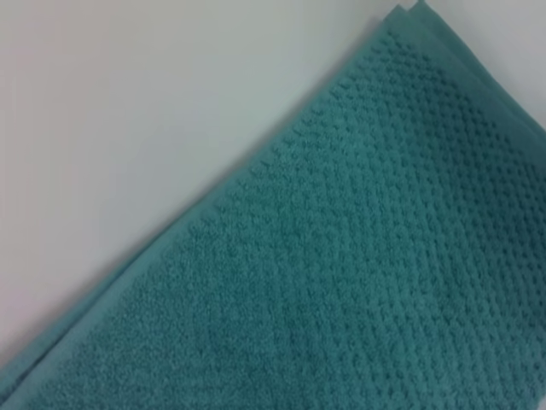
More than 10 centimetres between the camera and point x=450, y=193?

yes

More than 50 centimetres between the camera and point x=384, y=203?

no

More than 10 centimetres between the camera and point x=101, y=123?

yes

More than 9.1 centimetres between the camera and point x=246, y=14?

yes

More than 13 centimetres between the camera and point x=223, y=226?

yes

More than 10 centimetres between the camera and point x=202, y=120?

yes

